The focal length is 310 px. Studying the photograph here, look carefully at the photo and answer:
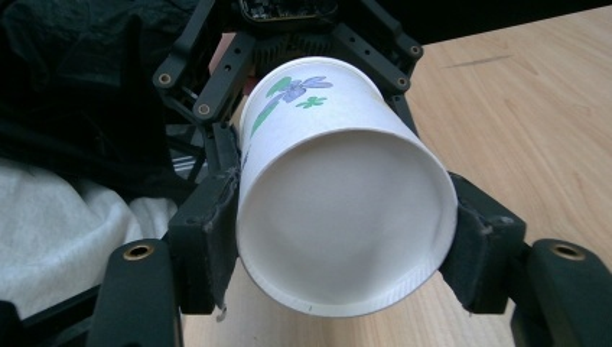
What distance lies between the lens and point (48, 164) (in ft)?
0.88

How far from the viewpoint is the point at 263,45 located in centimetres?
15.7

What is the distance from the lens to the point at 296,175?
73mm

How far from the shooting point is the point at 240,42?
15.1 cm

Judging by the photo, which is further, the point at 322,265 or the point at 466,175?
the point at 466,175

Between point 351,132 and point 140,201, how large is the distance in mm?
341

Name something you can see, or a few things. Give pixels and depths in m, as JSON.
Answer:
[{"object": "cup", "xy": [339, 210], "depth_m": 0.077}]

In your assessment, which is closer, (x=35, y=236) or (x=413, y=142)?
(x=413, y=142)

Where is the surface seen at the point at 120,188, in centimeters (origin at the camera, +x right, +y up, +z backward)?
(-19.5, -1.6, -33.1)

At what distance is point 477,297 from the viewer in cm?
7.4

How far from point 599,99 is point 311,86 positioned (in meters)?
0.39

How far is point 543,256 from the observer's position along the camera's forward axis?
0.06 metres

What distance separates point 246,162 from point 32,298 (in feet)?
0.73

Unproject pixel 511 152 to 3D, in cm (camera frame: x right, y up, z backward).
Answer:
(20.0, 2.0, -30.2)

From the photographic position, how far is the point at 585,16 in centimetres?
43.6

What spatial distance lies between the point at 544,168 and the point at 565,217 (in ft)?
0.17

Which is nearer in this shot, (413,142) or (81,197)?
(413,142)

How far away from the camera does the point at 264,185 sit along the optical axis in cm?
7.3
